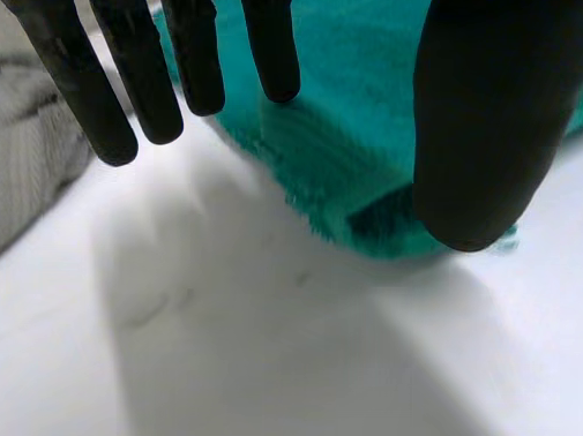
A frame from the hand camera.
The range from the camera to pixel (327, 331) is 0.128m.
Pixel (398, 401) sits 0.111m from the camera.
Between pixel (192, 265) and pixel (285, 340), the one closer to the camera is pixel (285, 340).
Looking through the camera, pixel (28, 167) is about 0.227m away.
